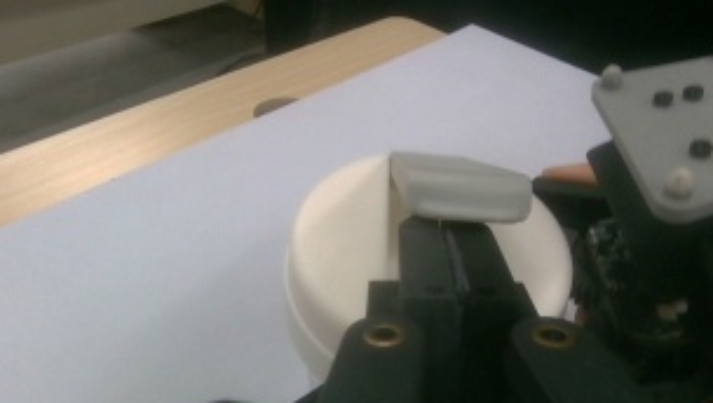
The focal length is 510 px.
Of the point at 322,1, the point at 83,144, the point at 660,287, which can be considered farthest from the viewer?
the point at 322,1

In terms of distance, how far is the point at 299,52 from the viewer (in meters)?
0.520

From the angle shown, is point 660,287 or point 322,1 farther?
point 322,1

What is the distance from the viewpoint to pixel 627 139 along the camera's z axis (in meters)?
0.116

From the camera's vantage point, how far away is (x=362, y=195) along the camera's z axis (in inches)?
5.68

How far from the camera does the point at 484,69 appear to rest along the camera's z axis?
477 millimetres

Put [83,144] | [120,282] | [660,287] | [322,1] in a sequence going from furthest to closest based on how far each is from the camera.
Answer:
[322,1] → [83,144] → [120,282] → [660,287]

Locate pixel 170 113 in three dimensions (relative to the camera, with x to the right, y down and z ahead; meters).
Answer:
(-0.150, -0.071, 0.425)

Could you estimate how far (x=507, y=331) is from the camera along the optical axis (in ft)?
0.255

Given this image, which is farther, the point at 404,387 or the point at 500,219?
the point at 500,219

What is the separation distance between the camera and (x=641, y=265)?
121mm

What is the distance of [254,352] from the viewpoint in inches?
9.51

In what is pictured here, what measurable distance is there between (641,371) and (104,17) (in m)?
1.545

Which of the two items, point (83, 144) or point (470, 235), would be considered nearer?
point (470, 235)

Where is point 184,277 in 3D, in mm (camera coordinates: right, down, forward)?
(-90, 41, 273)

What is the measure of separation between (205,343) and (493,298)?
0.198 meters

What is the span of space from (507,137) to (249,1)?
1.856 metres

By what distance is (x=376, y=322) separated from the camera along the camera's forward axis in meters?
0.073

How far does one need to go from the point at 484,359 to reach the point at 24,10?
148.1 cm

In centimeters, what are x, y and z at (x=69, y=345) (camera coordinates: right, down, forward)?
(-13.2, 6.7, 24.0)

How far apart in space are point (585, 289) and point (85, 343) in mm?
220

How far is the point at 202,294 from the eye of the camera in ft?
0.873

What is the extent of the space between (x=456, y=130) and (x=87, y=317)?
0.907 feet
